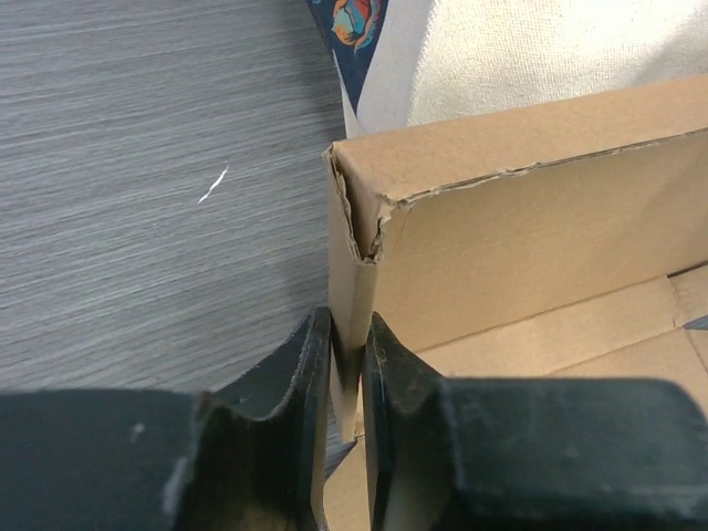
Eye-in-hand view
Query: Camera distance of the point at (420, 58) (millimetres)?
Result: 133
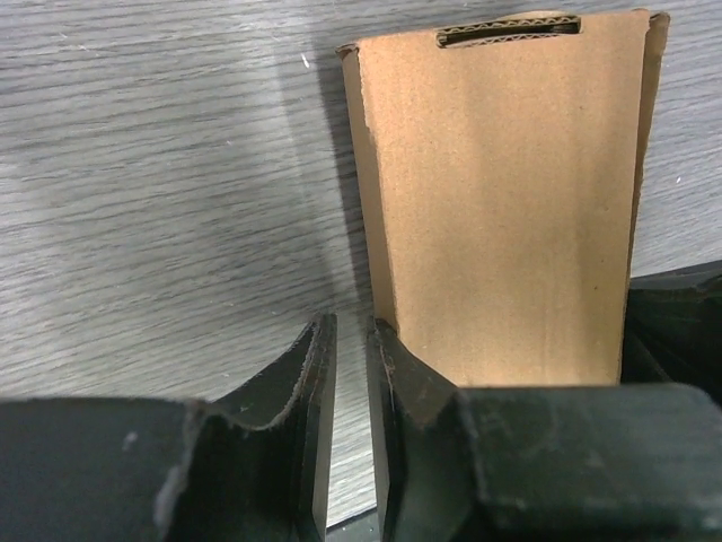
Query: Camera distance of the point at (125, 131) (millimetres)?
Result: 118
